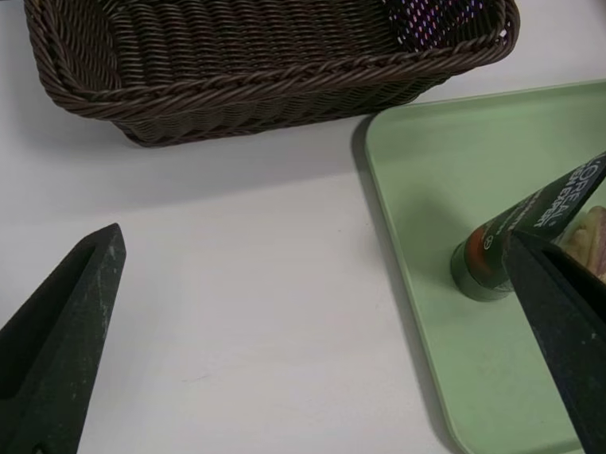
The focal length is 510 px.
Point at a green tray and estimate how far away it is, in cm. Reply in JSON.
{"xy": [466, 153], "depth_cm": 39.8}
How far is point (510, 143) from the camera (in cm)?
40.4
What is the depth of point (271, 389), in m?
0.329
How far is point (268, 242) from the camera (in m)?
0.365
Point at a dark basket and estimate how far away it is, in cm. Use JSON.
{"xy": [187, 53], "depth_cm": 40.8}
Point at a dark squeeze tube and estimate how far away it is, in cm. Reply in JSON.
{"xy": [544, 212], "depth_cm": 27.1}
